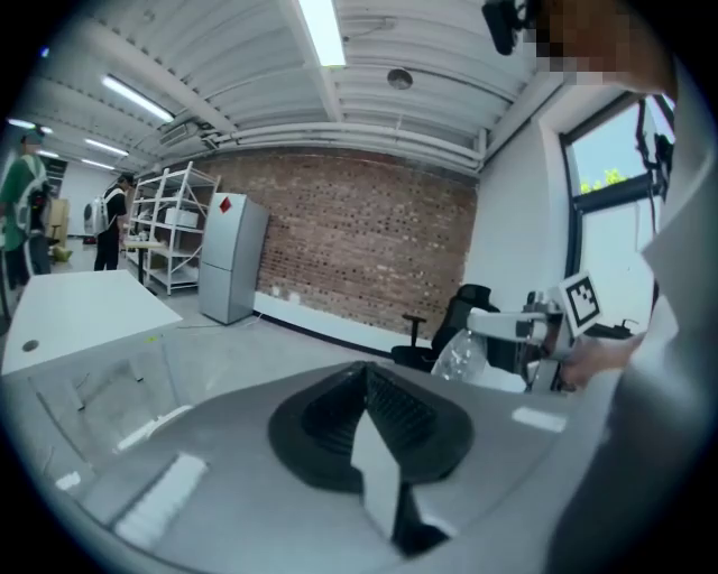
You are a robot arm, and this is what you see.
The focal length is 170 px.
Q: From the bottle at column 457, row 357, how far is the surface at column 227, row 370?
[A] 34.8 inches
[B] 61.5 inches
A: B
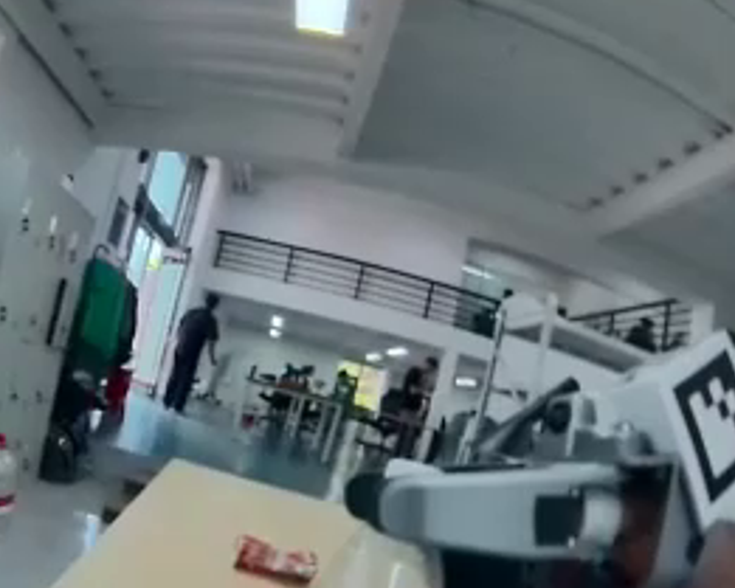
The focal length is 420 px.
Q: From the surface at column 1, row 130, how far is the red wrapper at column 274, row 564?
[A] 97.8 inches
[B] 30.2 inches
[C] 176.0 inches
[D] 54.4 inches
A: A
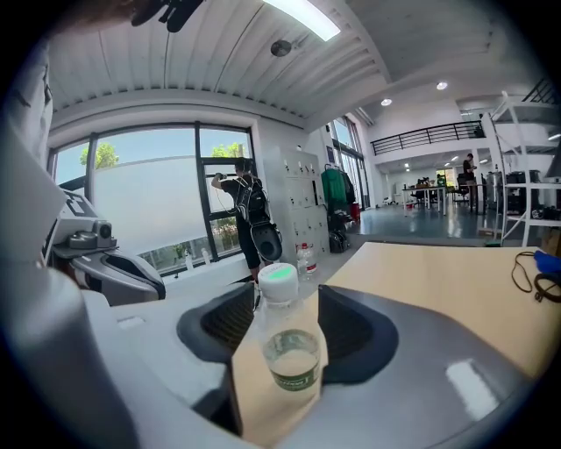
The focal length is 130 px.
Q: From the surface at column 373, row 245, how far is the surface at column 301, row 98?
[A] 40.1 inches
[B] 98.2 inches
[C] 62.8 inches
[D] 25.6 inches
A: B
